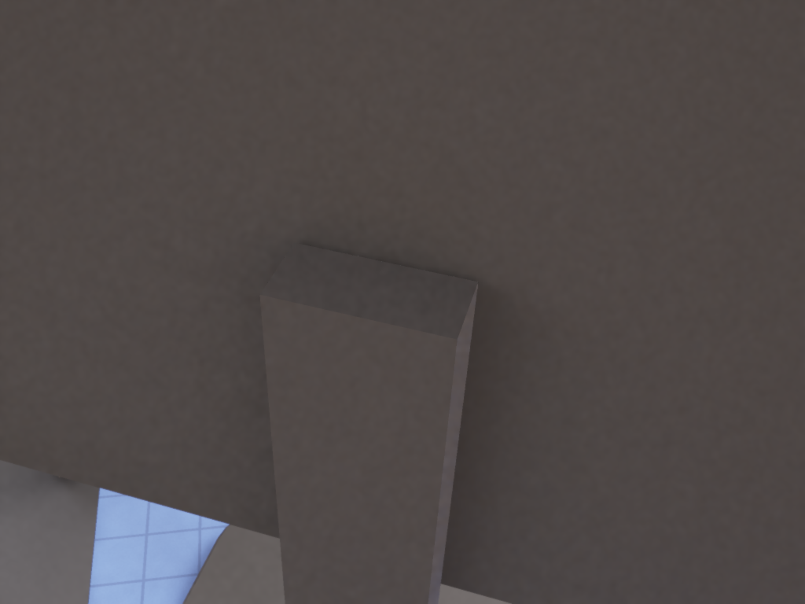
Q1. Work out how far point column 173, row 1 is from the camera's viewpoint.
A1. About 22.3cm

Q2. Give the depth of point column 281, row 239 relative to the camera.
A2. About 26.2cm

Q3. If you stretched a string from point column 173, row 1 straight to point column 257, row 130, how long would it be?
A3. About 3.8cm

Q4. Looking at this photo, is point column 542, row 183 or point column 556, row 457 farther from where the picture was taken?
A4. Point column 556, row 457

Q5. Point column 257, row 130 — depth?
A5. About 24.0cm

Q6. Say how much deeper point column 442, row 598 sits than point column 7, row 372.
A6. About 12.9cm

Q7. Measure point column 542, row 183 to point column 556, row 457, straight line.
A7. About 10.1cm

